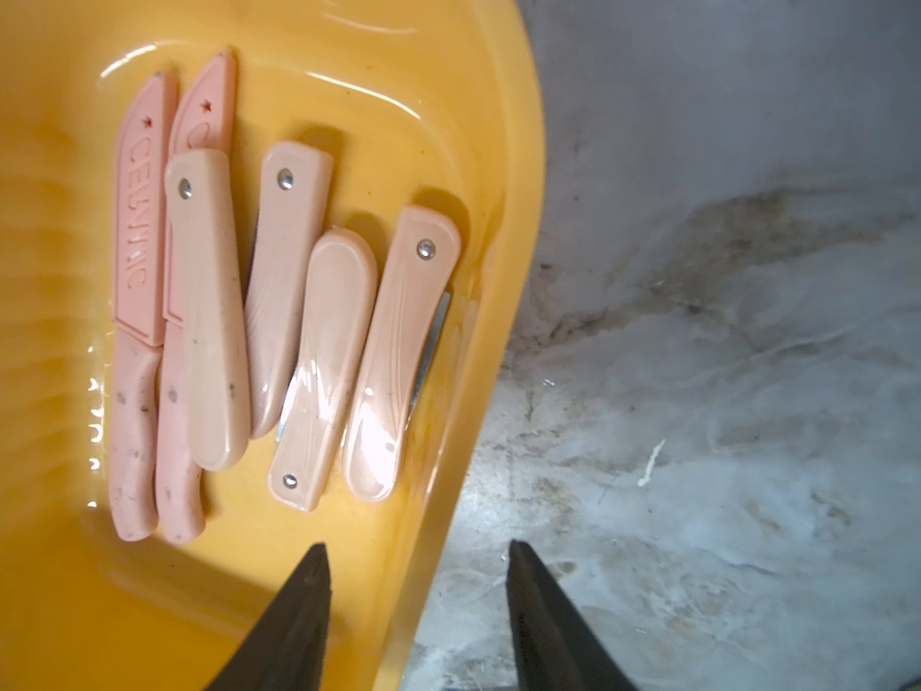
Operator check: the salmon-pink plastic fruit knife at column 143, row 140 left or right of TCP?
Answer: Left
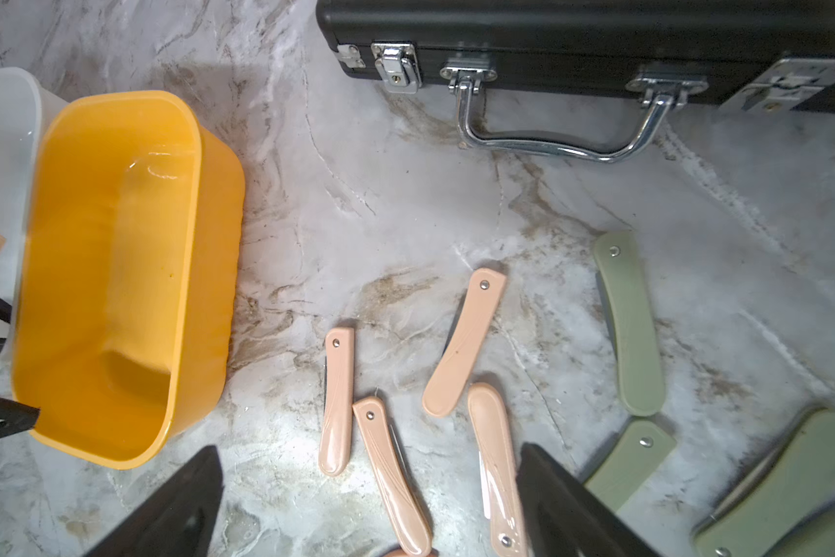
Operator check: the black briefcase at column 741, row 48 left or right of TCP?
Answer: Right
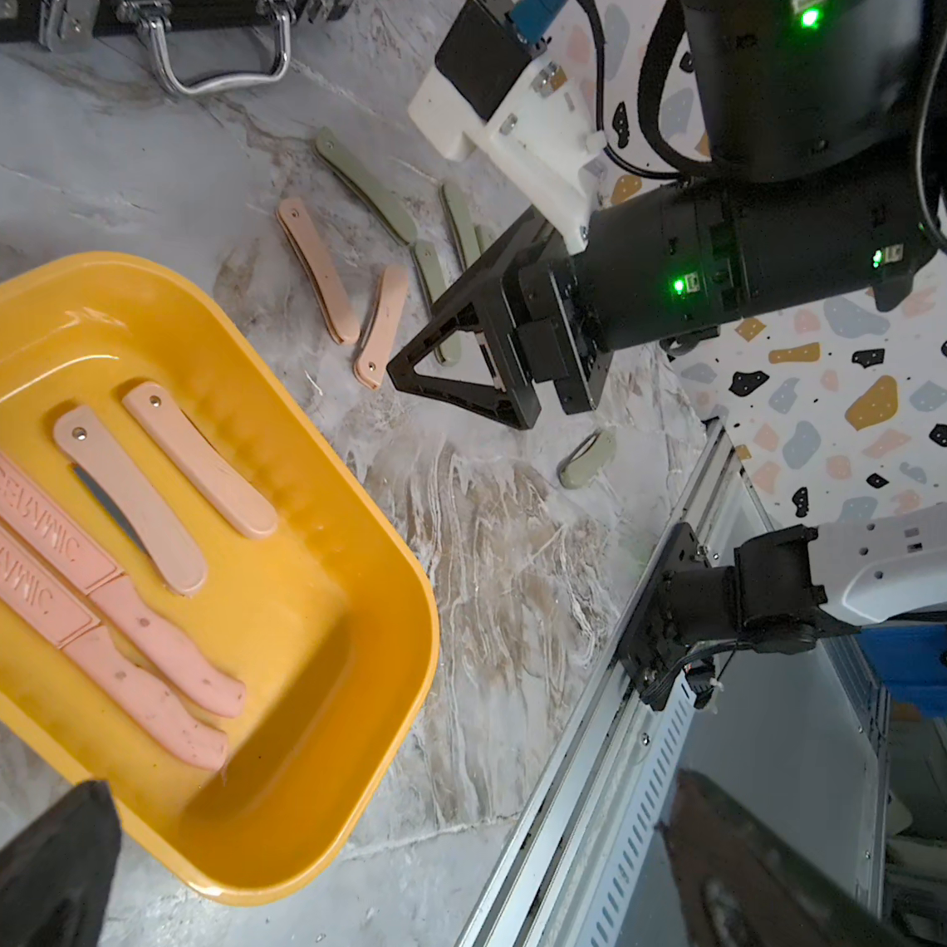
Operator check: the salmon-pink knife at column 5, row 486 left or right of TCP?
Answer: Left
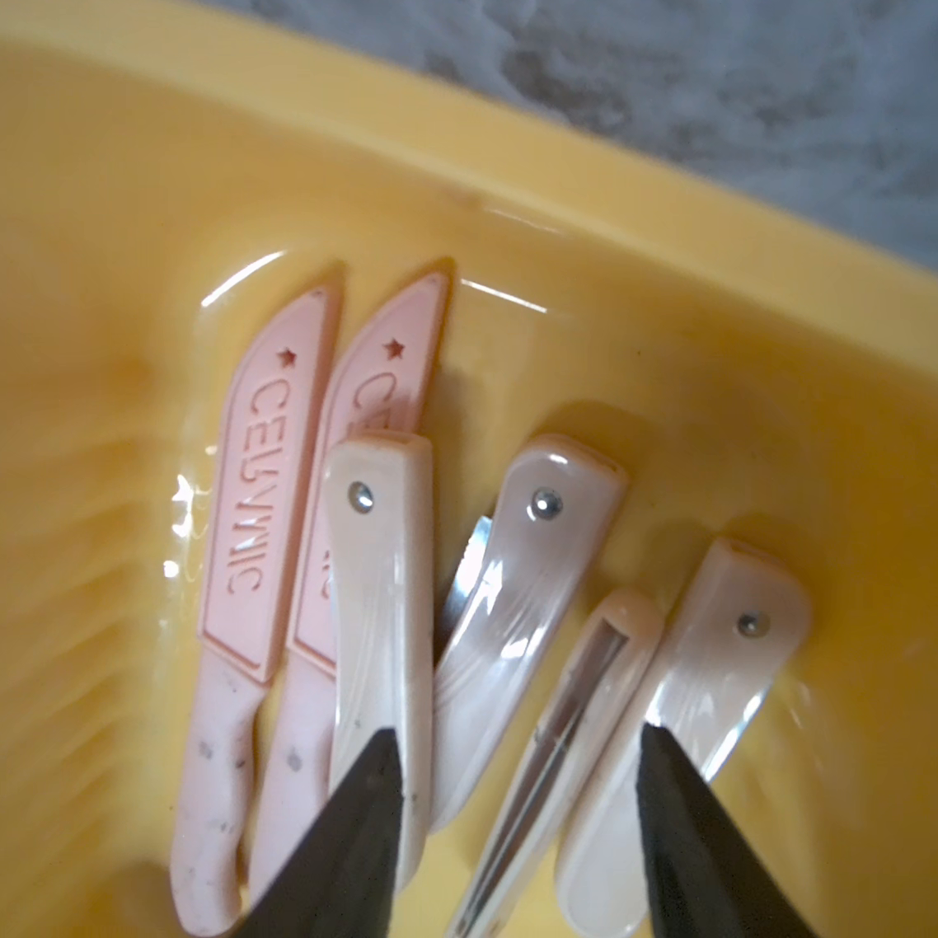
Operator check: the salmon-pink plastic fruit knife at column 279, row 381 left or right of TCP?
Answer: Left
